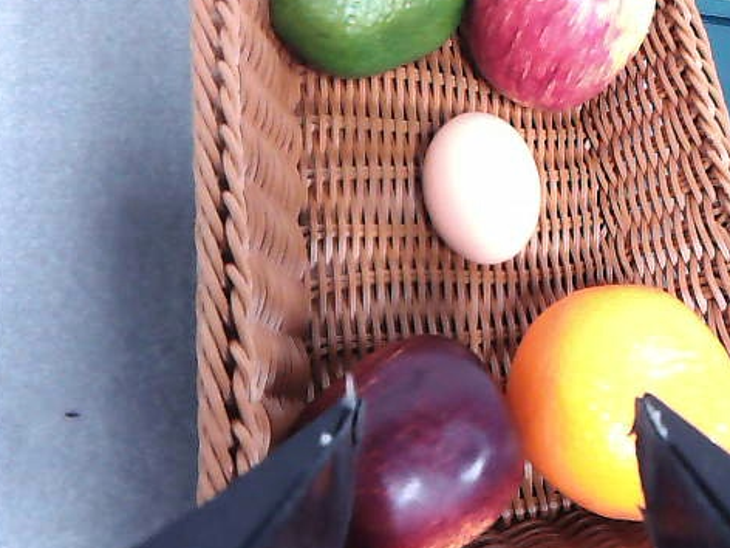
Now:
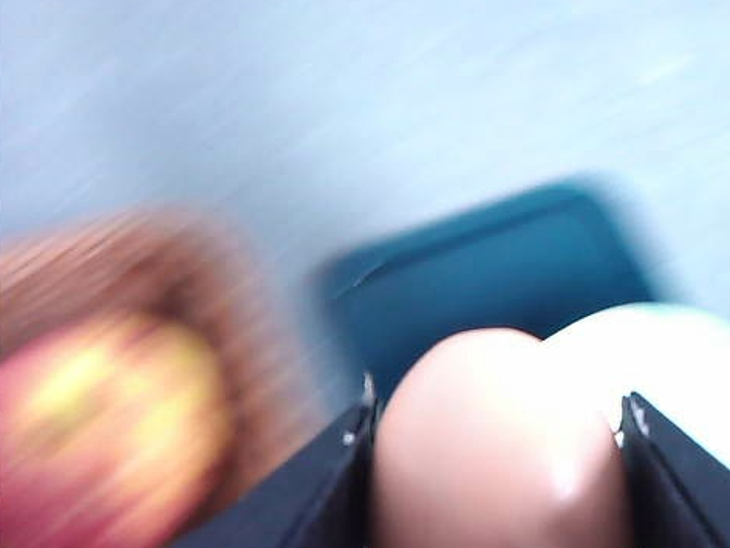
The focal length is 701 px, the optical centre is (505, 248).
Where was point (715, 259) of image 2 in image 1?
out of view
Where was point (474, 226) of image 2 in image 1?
out of view
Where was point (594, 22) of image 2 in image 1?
out of view
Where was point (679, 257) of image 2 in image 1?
out of view
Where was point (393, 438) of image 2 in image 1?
moved
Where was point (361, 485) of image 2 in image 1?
on the gripper
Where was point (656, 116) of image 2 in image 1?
out of view
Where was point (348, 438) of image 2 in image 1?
on the gripper
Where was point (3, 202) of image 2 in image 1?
out of view
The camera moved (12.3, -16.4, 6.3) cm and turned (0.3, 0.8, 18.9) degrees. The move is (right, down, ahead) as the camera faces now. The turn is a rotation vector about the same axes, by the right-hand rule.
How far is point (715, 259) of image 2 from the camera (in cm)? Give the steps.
In image 1: out of view, so can't triangulate
Depth by eye ≈ 39.4 cm
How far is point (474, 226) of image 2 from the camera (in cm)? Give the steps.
In image 1: out of view, so can't triangulate
Depth by eye ≈ 35.9 cm
